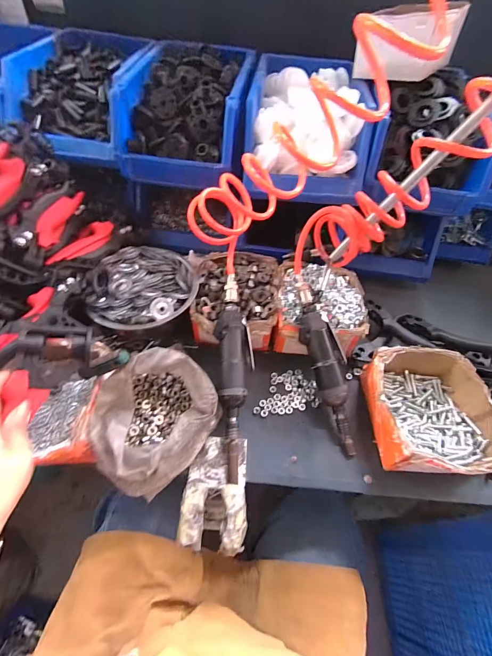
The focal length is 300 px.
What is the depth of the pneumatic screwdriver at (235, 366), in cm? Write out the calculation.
Edge pixels: (226, 282), (238, 484)
True span parallel to the image plane ≈ 29.1 cm
Apparent span = √((238 − 226)² + (484 − 282)²) = 202 px
Distance from the camera = focal length × true span / apparent span = 300 × 29.1 / 202 = 43.2 cm
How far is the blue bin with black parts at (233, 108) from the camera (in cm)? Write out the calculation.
Edge pixels: (188, 42), (188, 189)
True span parallel to the image plane ≈ 27.9 cm
Apparent span = 189 − 42 = 147 px
Distance from the camera = focal length × true span / apparent span = 300 × 27.9 / 147 = 56.9 cm
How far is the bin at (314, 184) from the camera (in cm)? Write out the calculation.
Edge pixels: (309, 57), (309, 203)
True span parallel to the image plane ≈ 27.0 cm
Apparent span = 203 − 57 = 146 px
Distance from the camera = focal length × true span / apparent span = 300 × 27.0 / 146 = 55.5 cm
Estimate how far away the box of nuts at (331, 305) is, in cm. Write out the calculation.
Edge pixels: (277, 318), (368, 318)
True span parallel to the image plane ≈ 15.9 cm
Apparent span = 368 − 277 = 91 px
Distance from the camera = focal length × true span / apparent span = 300 × 15.9 / 91 = 52.4 cm
